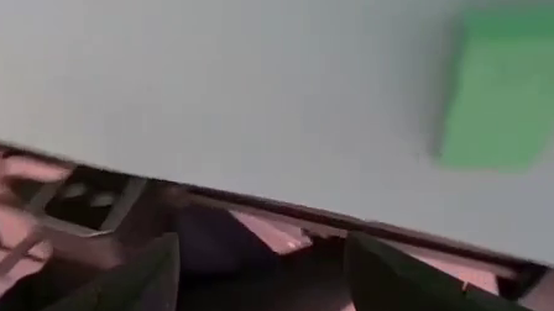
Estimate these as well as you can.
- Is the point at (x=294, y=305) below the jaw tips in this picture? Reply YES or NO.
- YES.
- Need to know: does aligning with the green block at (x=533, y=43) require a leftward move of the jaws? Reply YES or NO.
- NO
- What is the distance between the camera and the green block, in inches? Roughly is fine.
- Around 5 inches.
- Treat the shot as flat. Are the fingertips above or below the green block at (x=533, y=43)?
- The fingertips appear below the green block at (x=533, y=43) in the shot.
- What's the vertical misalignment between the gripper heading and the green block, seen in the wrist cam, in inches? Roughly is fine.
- Move 2 inches up.
